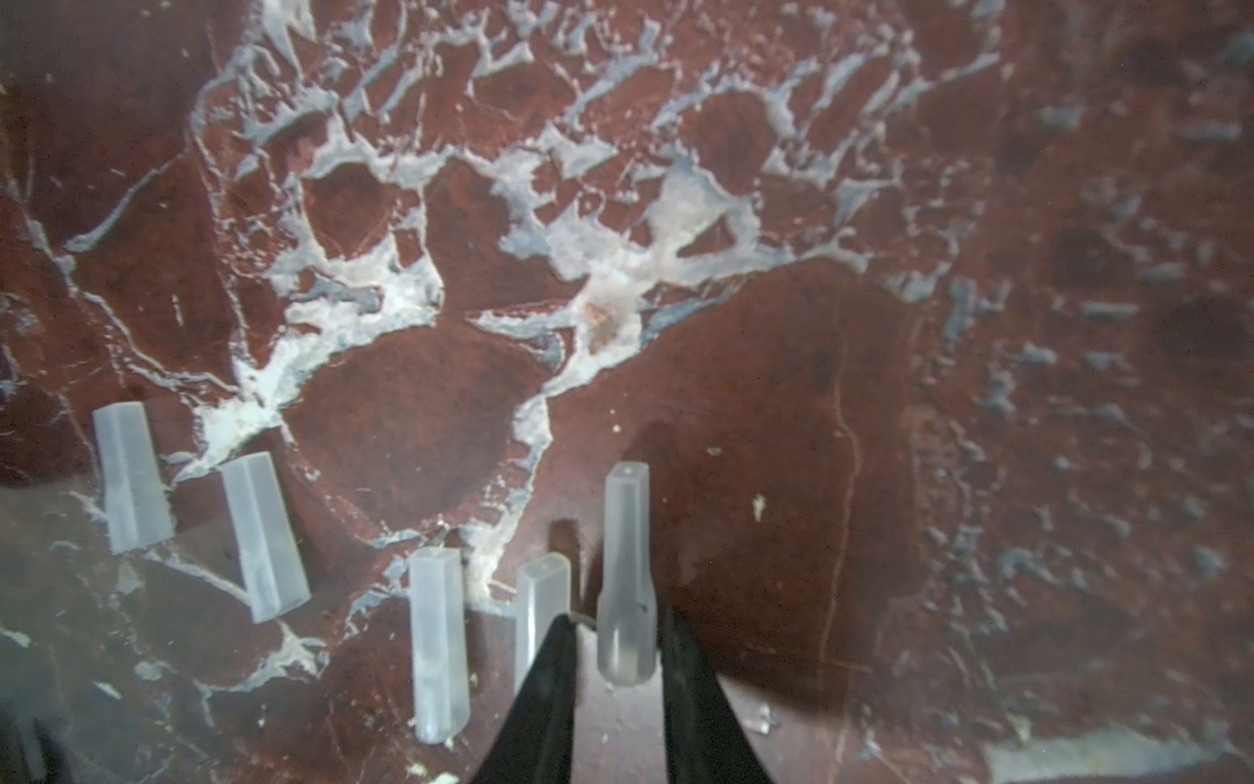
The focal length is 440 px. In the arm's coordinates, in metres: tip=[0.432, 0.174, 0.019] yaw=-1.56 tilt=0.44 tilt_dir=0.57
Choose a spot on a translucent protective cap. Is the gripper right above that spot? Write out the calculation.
Translucent protective cap: at (627, 543)
Going straight down, the gripper lands at: (618, 637)
Gap right in the picture ≈ 0.003 m
Gap up in the picture ≈ 0.022 m
Picture right, in the arm's axes = (cos(yaw), sin(yaw)) = (cos(-1.56), sin(-1.56)) = (0.011, -1.000)
Picture up, in the arm's axes = (-sin(yaw), cos(yaw)) = (1.000, 0.011)
Move = gap right * picture right + gap up * picture up = 0.003 * (0.011, -1.000) + 0.022 * (1.000, 0.011) = (0.022, -0.003) m
New position = tip + move = (0.432, 0.174) + (0.022, -0.003) = (0.454, 0.171) m
Length of the move = sqrt(0.022^2 + (-0.003)^2) = 0.022 m
Lined up (within 0.02 m)? 0.022 >= 0.02, so no
